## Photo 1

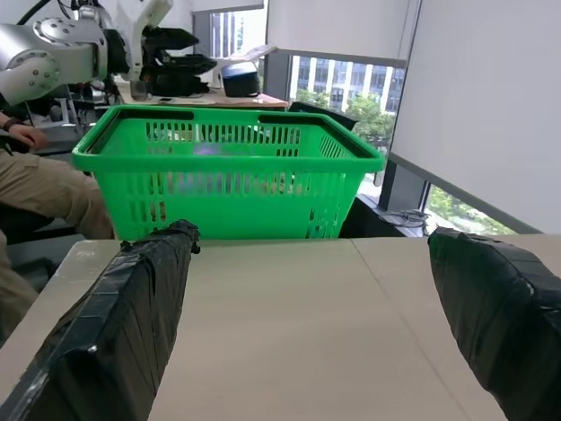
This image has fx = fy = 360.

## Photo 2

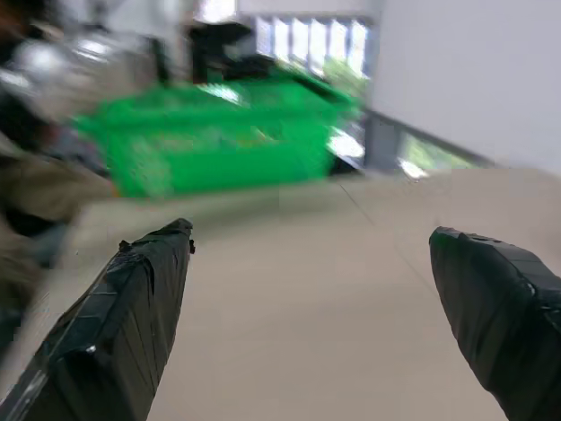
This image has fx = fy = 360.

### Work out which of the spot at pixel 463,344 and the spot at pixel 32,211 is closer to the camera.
the spot at pixel 463,344

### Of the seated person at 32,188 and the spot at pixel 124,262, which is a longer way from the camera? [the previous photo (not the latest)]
the seated person at 32,188

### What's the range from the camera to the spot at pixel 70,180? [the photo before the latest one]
934 mm

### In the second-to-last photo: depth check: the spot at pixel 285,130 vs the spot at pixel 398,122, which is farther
the spot at pixel 398,122

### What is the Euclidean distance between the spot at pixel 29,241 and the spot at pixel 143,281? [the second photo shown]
981 mm

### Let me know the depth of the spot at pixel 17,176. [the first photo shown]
903 mm

